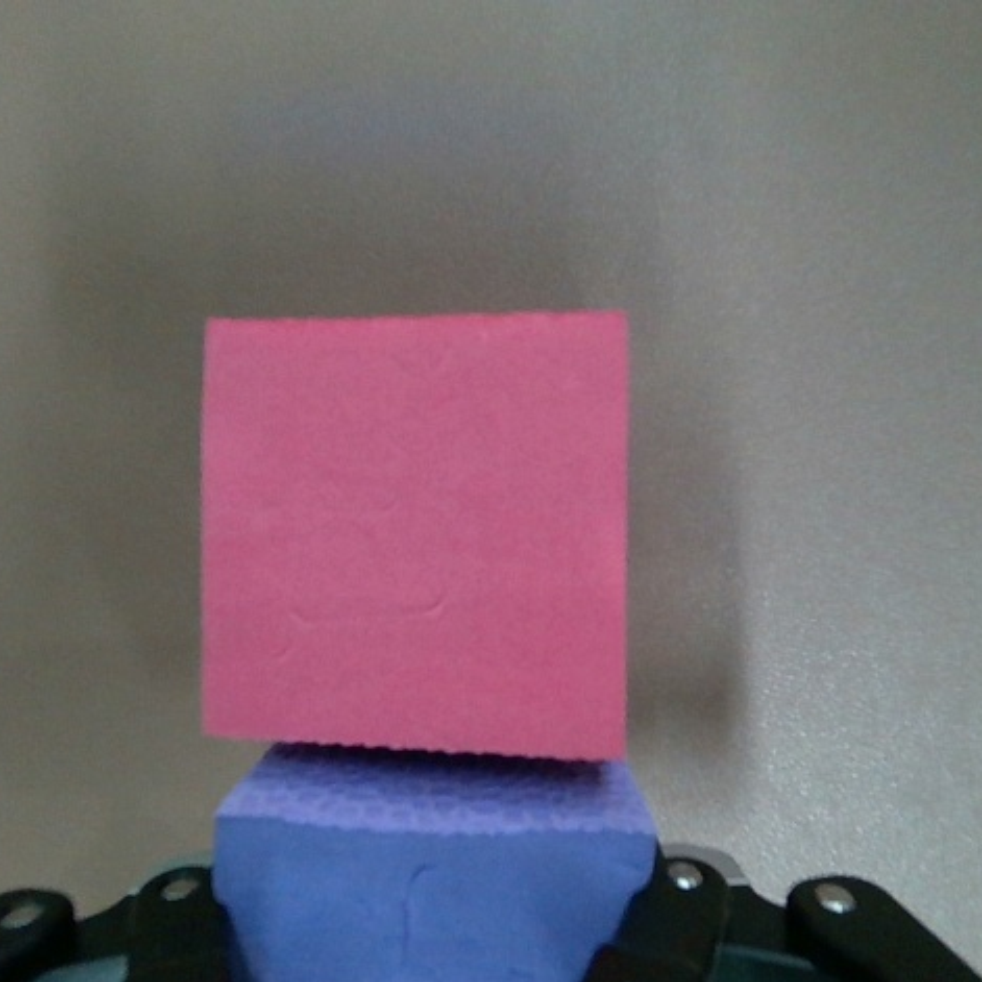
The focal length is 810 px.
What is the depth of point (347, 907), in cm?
10.5
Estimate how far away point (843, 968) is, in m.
0.094
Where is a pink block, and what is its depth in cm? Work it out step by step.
Location: (415, 474)
Edge pixels: (414, 317), (414, 747)
Size in pixels = 747 - 317 = 430 px
True size ~ 5.6 cm
Distance from the camera = focal length * true size / size in pixels = 810 * 5.6 / 430 = 10.5 cm
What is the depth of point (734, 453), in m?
0.159
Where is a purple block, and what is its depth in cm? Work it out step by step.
Location: (384, 874)
Edge pixels: (215, 872), (649, 872)
Size in pixels = 649 - 215 = 434 px
True size ~ 5.7 cm
Distance from the camera = focal length * true size / size in pixels = 810 * 5.7 / 434 = 10.6 cm
